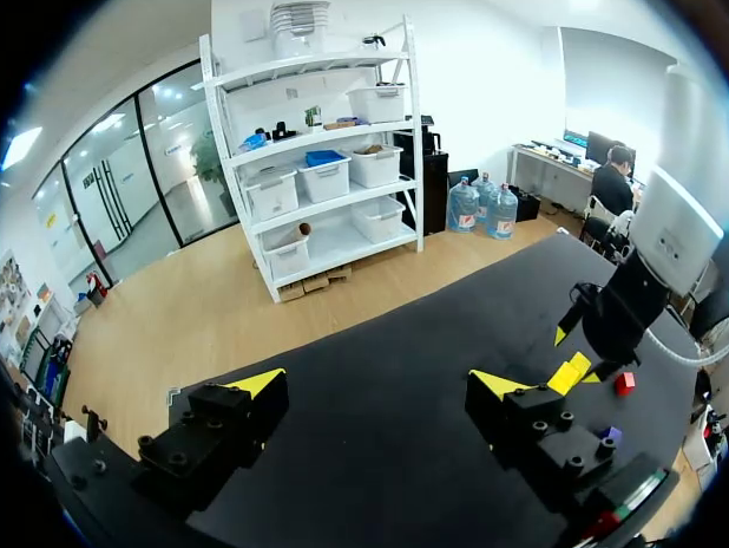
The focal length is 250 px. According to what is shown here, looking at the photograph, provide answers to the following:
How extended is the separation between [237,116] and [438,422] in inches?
69.55

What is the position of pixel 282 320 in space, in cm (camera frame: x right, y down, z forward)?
(-49.5, 27.7, 142.2)

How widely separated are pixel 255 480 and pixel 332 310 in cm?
122.2

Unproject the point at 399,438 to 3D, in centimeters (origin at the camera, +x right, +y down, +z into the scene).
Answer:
(4.5, 22.1, 27.9)

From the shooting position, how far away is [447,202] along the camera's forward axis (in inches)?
75.31

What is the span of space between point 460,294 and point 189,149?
2.891 meters

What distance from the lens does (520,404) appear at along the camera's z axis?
0.193 ft

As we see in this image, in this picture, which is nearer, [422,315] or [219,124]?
[422,315]

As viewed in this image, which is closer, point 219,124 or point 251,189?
point 219,124

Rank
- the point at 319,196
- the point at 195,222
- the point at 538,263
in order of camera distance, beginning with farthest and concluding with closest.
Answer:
the point at 195,222 > the point at 319,196 > the point at 538,263

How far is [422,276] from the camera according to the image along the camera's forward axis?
1590 millimetres

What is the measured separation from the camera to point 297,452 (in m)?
0.271

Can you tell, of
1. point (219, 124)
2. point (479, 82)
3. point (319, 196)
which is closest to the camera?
point (219, 124)

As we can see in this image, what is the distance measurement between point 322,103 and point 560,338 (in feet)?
5.796

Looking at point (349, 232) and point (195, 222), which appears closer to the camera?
point (349, 232)

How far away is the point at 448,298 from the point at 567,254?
439 millimetres

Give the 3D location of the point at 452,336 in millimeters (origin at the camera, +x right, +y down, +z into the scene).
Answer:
(152, 107, 402)

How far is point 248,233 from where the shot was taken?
125.1 centimetres

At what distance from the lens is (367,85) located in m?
1.403

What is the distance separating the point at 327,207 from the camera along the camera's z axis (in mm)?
1363

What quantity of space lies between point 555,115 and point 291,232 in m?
3.050

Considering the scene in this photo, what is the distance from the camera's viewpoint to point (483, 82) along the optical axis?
1570 mm

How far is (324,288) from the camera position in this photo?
1.610 metres
